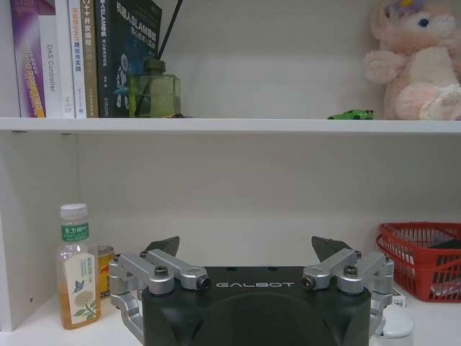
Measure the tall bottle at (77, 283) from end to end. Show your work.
Actual size ≈ 20.8 cm
Edges: (73, 204), (80, 327)
Size in pixels = √((80 − 73)² + (327 − 204)²) = 123 px
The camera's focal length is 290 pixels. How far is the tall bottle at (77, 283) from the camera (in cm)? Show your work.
Distance = focal length × actual size ÷ size in pixels = 290 × 20.8 ÷ 123 = 49.0 cm
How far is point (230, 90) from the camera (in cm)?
65.8
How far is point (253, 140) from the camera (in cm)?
67.2
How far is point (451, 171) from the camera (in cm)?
69.3
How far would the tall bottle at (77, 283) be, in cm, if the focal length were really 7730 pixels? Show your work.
Distance = focal length × actual size ÷ size in pixels = 7730 × 20.8 ÷ 123 = 1307.2 cm
